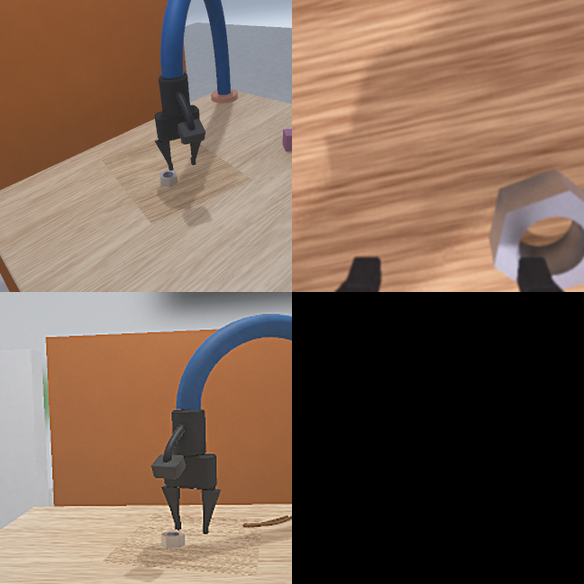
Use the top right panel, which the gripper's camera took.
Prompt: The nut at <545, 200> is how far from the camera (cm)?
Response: It's about 14.1 cm away.

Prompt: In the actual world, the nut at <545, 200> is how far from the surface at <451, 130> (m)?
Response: Best guess: 0.042 m.

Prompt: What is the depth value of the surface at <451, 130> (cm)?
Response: Somewhere near 15.5 cm.

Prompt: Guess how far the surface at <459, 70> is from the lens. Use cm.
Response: Looks like 14.8 cm.

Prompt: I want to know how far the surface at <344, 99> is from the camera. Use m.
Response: That's 0.152 m.

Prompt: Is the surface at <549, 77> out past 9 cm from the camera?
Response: Yes

